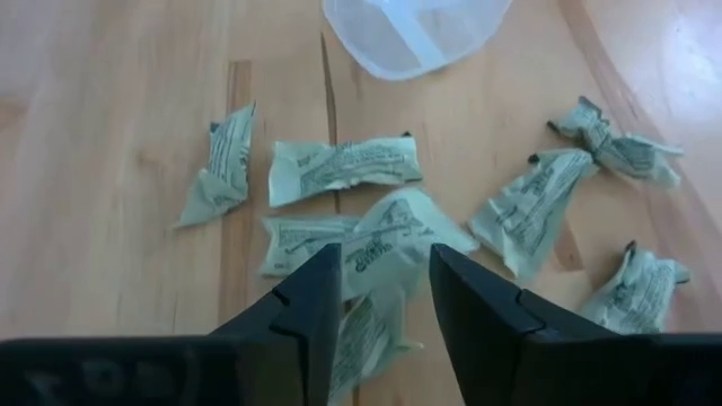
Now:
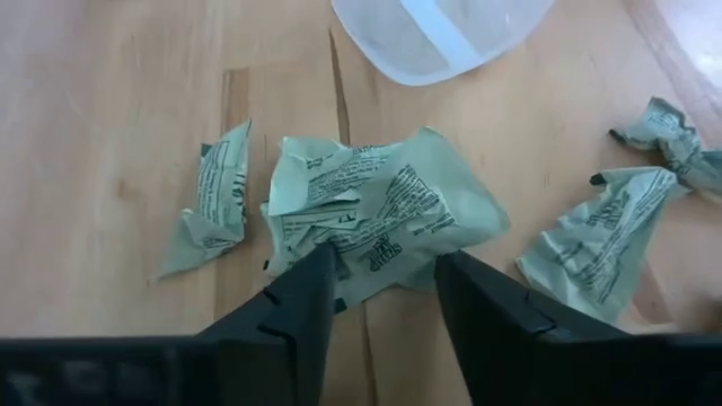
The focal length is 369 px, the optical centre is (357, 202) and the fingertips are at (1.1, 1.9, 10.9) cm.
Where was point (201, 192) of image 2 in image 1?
[212, 159]
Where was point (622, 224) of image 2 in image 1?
[546, 192]
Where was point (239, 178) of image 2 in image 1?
[244, 150]
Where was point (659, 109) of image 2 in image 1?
[582, 105]
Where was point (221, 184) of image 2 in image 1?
[229, 153]
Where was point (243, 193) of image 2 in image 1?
[246, 162]
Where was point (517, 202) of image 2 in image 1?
[470, 176]
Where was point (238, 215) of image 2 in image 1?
[243, 179]
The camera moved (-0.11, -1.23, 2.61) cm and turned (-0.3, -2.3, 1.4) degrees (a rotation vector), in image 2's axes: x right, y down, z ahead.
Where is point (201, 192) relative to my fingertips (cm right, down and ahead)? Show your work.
In image 1: (212, 159)
Lens distortion: small
With the camera's turn undone = (212, 159) rotated by (0.3, 2.3, -1.4) degrees = (228, 161)
Disparity in y = 161 - 192 = -31 px
Pixels from centre = 161 - 202 = -41 px
Depth = (focal length * move down - pixels from centre * move ahead) / disparity = (369 * (-1.23) - (-41) * 2.61) / (-31) = (-453.87 - (-107.01)) / (-31) = -346.86 / (-31) = 11.2 cm
Right of the camera = (x - centre x) * depth / focal length = (201 - 357) * 11.2 / 369 = -4.7 cm
Down from the camera = (y - centre y) * depth / focal length = (192 - 202) * 11.2 / 369 = -0.3 cm
From the fingertips = (right, down, depth) - fingertips = (-4.7, -0.3, 11.2) - (1.1, 1.9, 10.9) = (-5.8, -2.2, 0.3) cm
If I closed now, would that point be between the fingertips? no
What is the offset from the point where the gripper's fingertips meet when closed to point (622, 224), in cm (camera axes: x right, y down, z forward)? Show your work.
In image 1: (546, 192)
Lens distortion: small
With the camera's turn undone = (546, 192) rotated by (0.3, 2.3, -1.4) degrees = (565, 185)
Disparity in x = 565 - 622 = -57 px
Pixels from centre = 565 - 357 = 208 px
Depth = (focal length * move right - pixels from centre * move ahead) / disparity = (369 * (-0.11) - 208 * 2.61) / (-57) = (-40.59 - 542.88) / (-57) = -583.47 / (-57) = 10.2 cm
Right of the camera = (x - centre x) * depth / focal length = (622 - 357) * 10.2 / 369 = 7.3 cm
Down from the camera = (y - centre y) * depth / focal length = (224 - 202) * 10.2 / 369 = 0.6 cm
From the fingertips = (right, down, depth) - fingertips = (7.3, 0.6, 10.2) - (1.1, 1.9, 10.9) = (6.2, -1.3, -0.7) cm
If I closed now, would that point be between the fingertips? no
